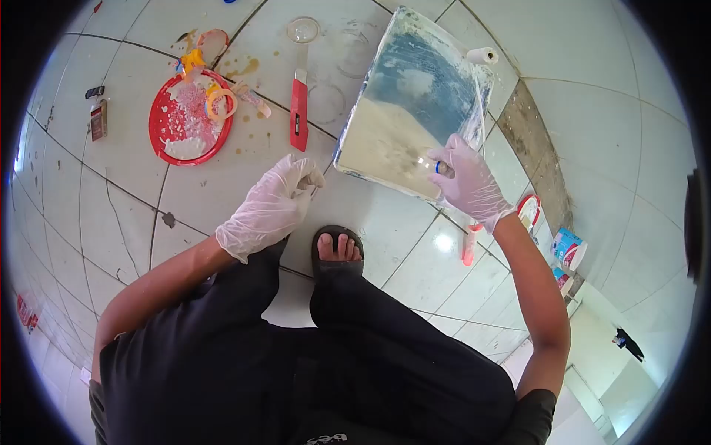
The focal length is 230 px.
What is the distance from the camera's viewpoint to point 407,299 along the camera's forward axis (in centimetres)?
68.1

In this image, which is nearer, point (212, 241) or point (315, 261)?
point (212, 241)

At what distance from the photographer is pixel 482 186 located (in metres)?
0.276

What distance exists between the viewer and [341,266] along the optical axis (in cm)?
47.3

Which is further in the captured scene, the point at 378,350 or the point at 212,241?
the point at 378,350

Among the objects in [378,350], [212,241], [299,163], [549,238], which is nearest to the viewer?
[212,241]

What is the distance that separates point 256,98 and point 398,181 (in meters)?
0.319

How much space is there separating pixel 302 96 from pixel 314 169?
0.163 m

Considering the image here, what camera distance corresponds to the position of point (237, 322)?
10.08 inches

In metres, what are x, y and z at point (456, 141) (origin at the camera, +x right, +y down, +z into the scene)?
(0.153, -0.128, 0.302)

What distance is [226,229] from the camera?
0.727 feet

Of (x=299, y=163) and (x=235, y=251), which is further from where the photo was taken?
(x=299, y=163)

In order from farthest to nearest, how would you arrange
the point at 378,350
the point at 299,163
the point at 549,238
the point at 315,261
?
1. the point at 549,238
2. the point at 315,261
3. the point at 378,350
4. the point at 299,163

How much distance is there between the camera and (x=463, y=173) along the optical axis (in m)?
0.282

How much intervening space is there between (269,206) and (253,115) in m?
0.232

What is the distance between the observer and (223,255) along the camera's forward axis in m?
0.210

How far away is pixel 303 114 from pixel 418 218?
1.178 feet

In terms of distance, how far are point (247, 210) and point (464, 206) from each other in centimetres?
28.6

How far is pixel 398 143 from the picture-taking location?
42.2cm

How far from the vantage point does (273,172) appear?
25.5 cm

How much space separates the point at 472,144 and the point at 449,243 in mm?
300

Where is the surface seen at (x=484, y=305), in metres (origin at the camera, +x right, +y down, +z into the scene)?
(0.598, 0.364, 0.892)

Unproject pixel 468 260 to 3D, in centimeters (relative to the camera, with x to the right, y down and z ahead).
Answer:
(35.2, 10.3, 64.3)
